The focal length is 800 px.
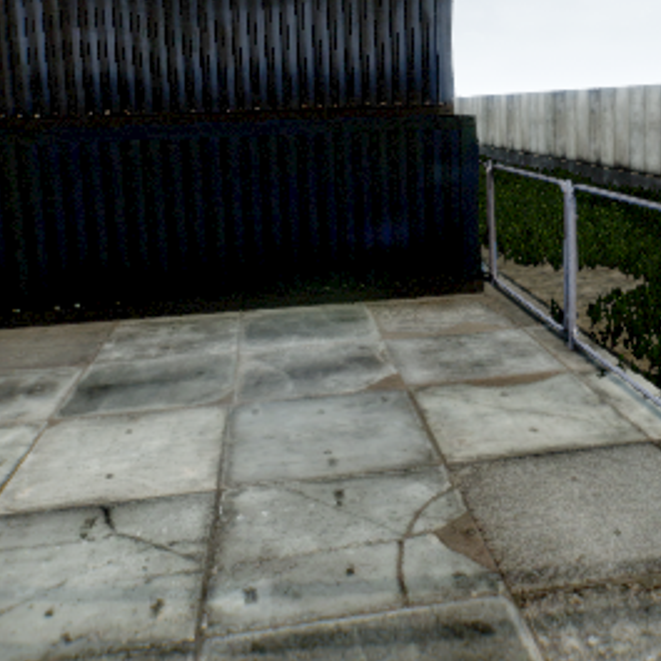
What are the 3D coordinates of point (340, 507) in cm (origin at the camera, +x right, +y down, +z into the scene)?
(13, 138, 685)

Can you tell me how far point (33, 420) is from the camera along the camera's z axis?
926 cm

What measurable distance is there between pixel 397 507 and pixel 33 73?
11.4m

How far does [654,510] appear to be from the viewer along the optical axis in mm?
6357

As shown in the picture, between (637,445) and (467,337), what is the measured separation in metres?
3.85

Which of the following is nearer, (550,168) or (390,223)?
(390,223)

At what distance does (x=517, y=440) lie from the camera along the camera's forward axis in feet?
25.6

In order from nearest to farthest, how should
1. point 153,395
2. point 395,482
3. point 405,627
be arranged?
point 405,627, point 395,482, point 153,395

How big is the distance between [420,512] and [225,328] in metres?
6.33

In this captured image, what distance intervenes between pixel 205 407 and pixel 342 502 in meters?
2.79

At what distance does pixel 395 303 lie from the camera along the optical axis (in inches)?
520

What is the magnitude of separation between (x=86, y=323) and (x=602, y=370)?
8000 millimetres

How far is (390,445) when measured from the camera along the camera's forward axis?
312 inches

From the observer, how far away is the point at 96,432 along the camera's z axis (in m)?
8.79

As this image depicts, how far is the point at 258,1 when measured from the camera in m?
14.3

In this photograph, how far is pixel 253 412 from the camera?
29.5 feet

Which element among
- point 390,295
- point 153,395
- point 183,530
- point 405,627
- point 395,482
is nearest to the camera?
point 405,627

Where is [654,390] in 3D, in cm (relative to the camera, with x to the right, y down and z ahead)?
(362, 63, 873)

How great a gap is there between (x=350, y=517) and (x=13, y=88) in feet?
37.3

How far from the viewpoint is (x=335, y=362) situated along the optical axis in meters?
10.4

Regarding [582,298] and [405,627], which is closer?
[405,627]

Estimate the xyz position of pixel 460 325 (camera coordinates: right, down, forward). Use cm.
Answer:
(194, -13, 1169)

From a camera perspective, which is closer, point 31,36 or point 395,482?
point 395,482
